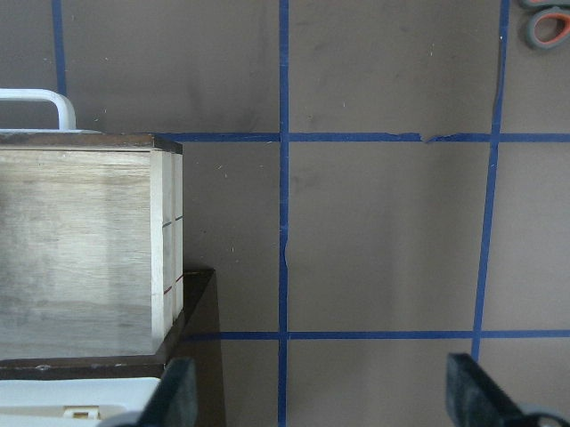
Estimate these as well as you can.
What distance separates pixel (47, 362) from the camera? Answer in a sentence.
=> The estimated depth of pixel (47, 362) from the camera is 11.3 inches.
How far is pixel (93, 353) from where the picture was taken? Answer in a sentence.
=> The distance from the camera to pixel (93, 353) comes out to 14.5 inches.
distance camera pixel (183, 36)
Answer in a sentence.
=> Relative to the camera, pixel (183, 36) sits at a depth of 17.5 inches.
Is pixel (277, 205) farther from the camera than pixel (24, 203), or is it the other way around? Answer in a sentence.
=> Between pixel (277, 205) and pixel (24, 203), the more distant from the lens is pixel (277, 205).
